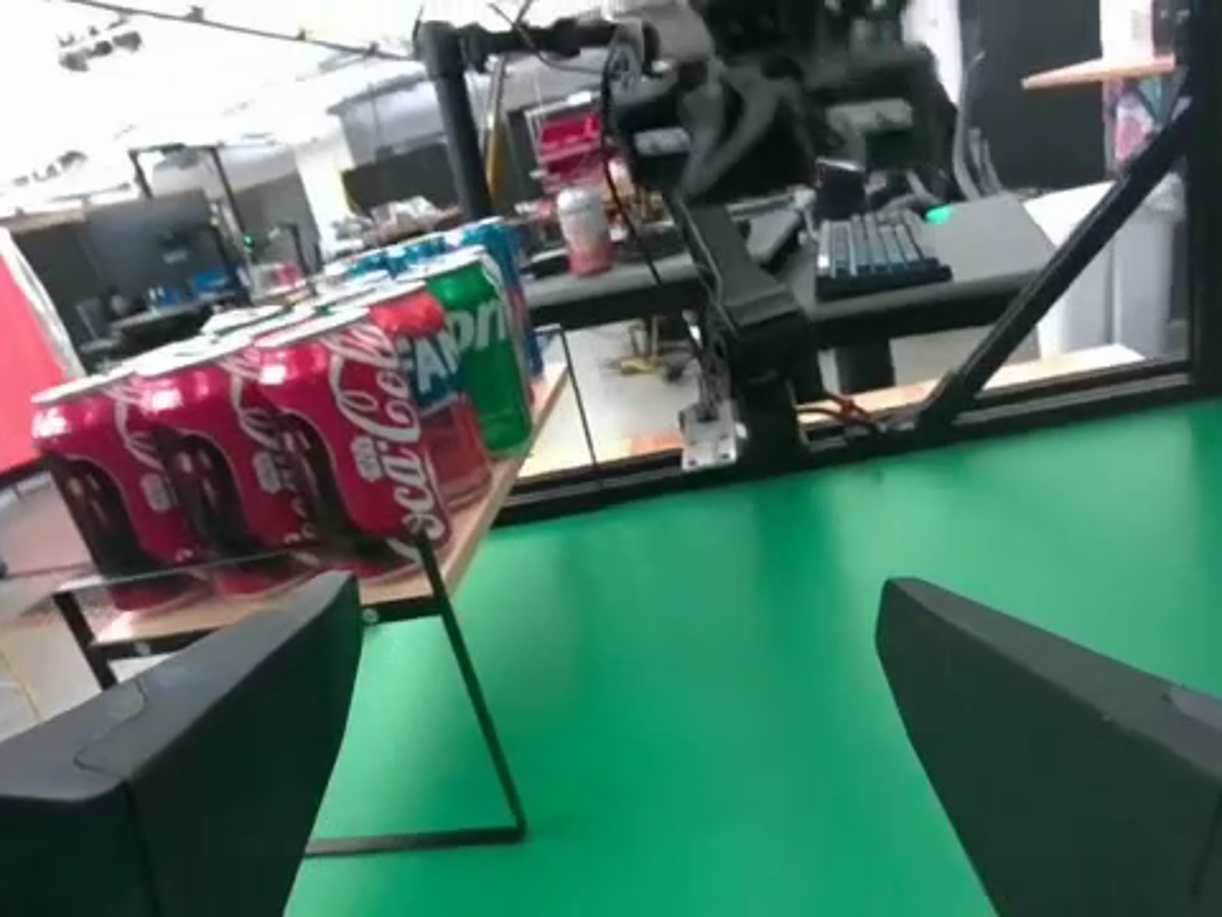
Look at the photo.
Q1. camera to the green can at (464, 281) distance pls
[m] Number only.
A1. 0.49

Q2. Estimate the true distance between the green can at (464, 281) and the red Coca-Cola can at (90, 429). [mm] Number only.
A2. 215

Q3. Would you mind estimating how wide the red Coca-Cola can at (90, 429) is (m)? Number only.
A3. 0.05

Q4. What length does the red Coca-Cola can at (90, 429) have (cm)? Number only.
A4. 12

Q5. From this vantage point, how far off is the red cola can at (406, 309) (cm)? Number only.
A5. 42

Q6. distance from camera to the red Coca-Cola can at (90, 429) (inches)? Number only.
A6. 15

